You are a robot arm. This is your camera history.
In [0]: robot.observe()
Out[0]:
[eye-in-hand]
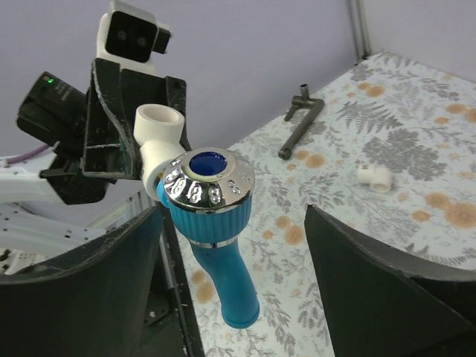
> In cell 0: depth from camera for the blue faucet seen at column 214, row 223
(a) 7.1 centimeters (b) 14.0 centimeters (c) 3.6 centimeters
(b)
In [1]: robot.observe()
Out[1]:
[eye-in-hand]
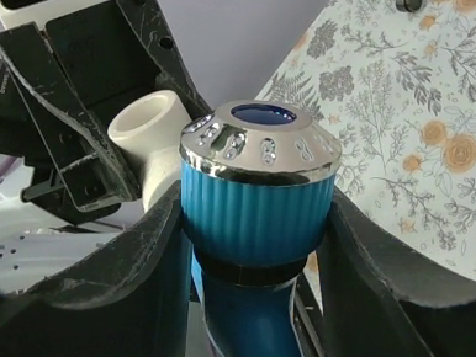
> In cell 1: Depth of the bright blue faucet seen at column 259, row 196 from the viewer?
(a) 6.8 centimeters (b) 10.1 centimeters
(b)
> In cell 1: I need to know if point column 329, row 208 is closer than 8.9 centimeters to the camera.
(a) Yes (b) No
(b)
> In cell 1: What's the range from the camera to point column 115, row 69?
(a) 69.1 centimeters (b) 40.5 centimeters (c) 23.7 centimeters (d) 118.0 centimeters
(c)
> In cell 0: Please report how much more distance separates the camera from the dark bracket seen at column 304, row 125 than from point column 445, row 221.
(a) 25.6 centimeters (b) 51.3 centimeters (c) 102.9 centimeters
(a)
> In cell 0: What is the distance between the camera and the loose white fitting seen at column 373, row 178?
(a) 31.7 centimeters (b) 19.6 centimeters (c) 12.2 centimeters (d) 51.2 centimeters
(d)
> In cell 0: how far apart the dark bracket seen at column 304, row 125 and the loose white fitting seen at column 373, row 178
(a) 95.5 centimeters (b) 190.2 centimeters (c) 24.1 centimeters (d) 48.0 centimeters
(c)
